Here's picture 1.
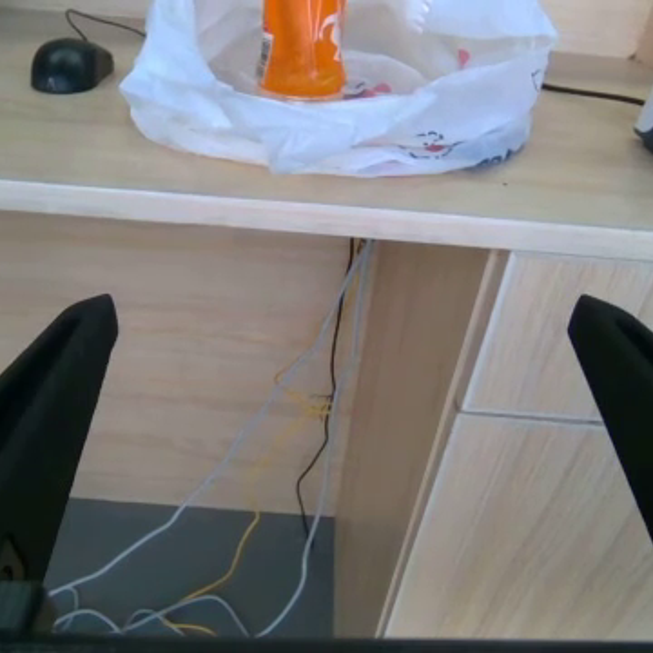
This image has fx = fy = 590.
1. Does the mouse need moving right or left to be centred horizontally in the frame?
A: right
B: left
A
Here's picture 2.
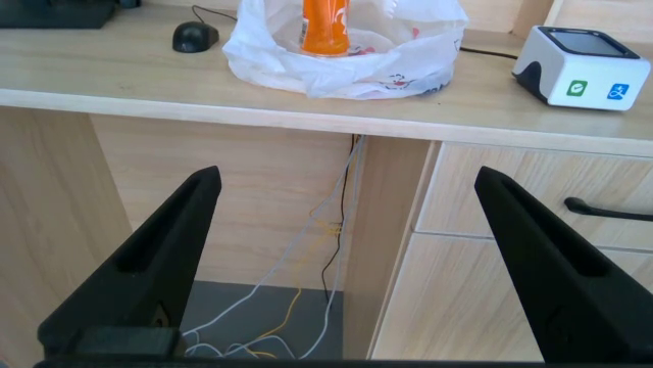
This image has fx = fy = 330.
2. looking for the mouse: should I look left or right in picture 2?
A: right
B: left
B
